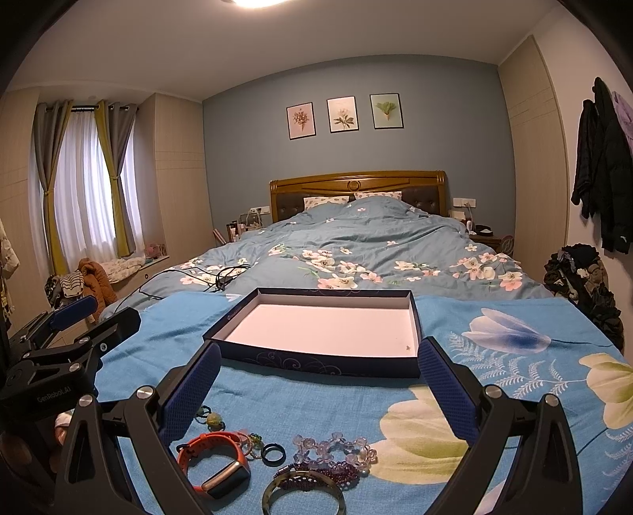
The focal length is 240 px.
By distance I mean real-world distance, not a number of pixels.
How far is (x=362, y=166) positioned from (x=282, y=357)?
91.62 inches

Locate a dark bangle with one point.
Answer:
[302,499]

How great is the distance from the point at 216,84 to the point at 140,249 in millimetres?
2128

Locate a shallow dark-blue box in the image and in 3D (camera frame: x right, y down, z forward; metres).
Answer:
(316,362), at (-0.001, 0.104, 0.275)

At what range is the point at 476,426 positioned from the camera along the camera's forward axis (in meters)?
0.053

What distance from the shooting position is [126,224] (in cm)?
195.5

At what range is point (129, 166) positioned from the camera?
1.945 meters

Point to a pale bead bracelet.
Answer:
[336,449]

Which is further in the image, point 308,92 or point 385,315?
point 308,92

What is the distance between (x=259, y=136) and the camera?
2.386 meters

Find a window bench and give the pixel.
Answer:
(149, 269)

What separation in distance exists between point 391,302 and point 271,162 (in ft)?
8.217

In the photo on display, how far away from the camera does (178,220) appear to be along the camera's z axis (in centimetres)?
237.5

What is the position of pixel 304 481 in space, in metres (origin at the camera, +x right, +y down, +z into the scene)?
(-0.011, 0.168, 0.144)

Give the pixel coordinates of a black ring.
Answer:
(273,452)

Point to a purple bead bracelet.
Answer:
(328, 475)

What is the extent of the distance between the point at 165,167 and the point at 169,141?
321 mm

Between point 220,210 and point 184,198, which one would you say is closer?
point 184,198

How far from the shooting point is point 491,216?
6.574 ft

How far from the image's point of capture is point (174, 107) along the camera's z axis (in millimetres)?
1965

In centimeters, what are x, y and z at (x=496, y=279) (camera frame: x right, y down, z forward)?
(59.9, 1.8, 65.4)

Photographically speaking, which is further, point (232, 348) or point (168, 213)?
point (168, 213)

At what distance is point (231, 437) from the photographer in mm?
182
